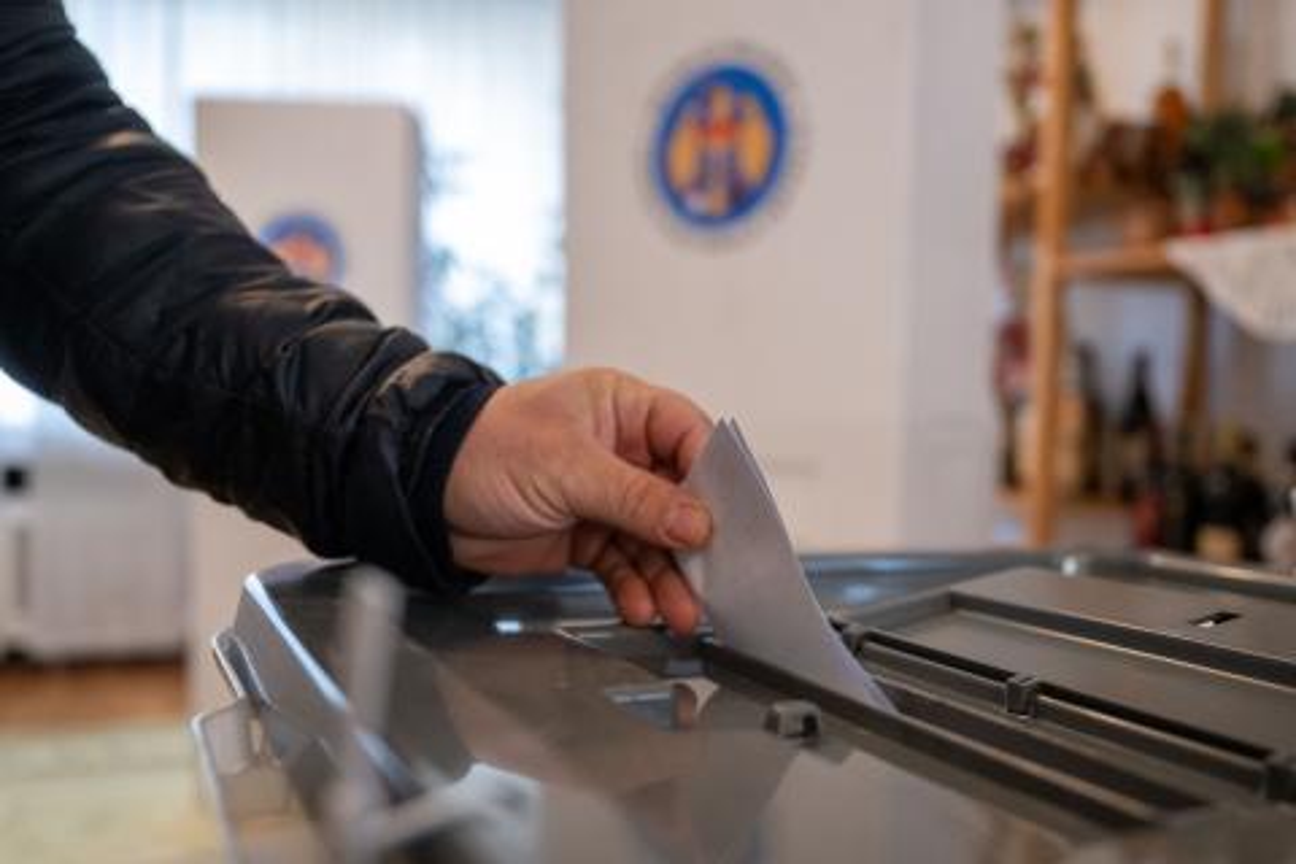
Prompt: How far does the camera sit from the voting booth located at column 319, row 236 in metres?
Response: 3.78 metres.

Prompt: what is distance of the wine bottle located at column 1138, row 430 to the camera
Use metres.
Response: 3.56 metres.

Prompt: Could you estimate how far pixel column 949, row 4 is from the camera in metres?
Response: 2.91 metres.

